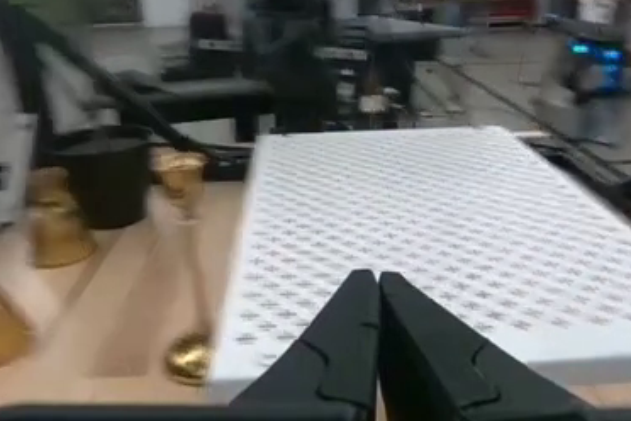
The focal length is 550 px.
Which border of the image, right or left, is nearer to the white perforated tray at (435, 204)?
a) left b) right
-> b
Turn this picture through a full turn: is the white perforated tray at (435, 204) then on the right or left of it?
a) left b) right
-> b
